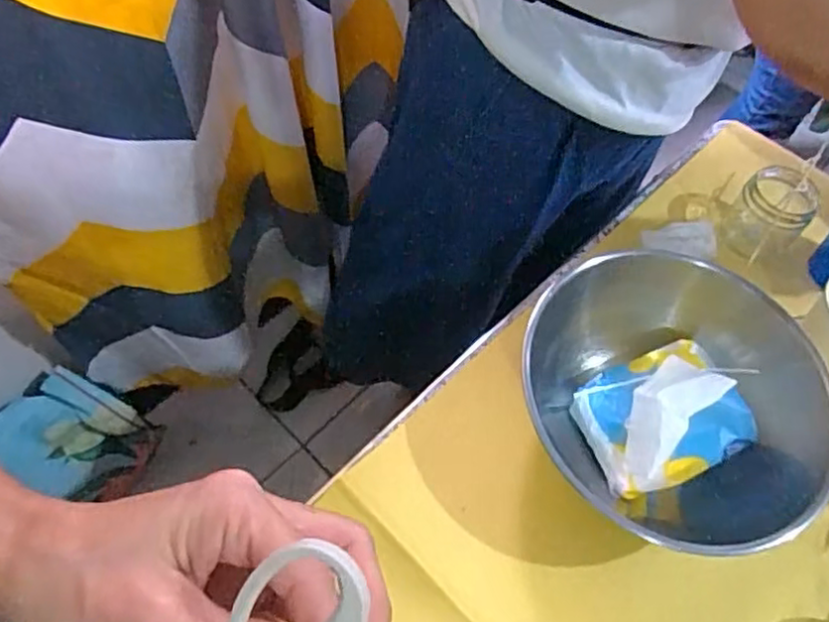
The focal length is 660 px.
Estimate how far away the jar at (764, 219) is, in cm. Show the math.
Edges: (805, 169), (735, 253)
Real span ≈ 11.2 cm
Apparent span = sqrt((805 - 735)^2 + (253 - 169)^2) = 109 px
Depth = focal length * real span / apparent span = 660 * 11.2 / 109 = 67.8 cm
